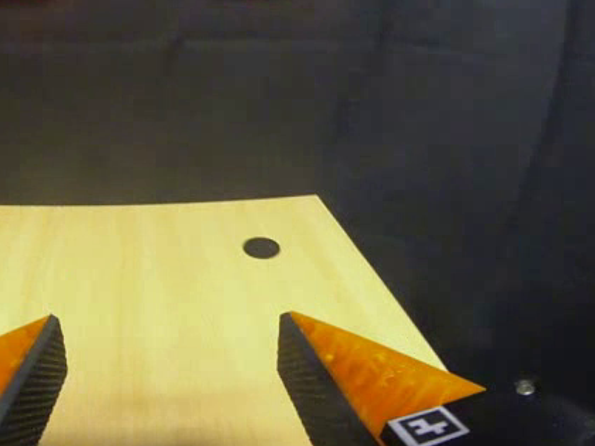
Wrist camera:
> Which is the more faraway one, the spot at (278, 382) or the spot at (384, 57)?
The more distant is the spot at (384, 57).
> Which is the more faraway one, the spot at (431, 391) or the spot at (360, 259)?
The more distant is the spot at (360, 259).
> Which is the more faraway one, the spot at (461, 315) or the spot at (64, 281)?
The more distant is the spot at (461, 315).
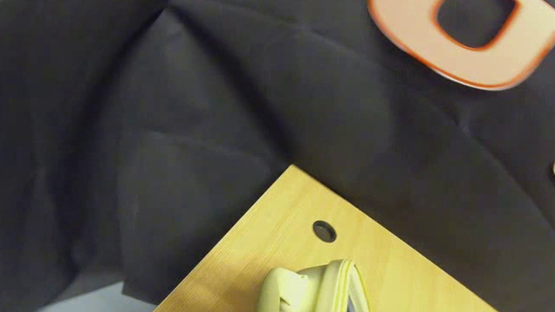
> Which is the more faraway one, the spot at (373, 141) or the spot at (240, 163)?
The more distant is the spot at (240, 163).
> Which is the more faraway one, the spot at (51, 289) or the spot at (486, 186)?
The more distant is the spot at (51, 289).
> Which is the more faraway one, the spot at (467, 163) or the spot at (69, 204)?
The more distant is the spot at (69, 204).
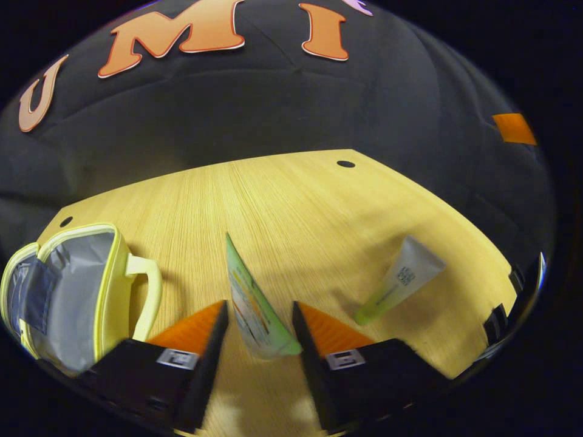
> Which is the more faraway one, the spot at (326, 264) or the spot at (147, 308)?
The more distant is the spot at (326, 264).
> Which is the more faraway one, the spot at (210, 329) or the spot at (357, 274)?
The more distant is the spot at (357, 274).
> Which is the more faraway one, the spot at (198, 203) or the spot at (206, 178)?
The more distant is the spot at (206, 178).
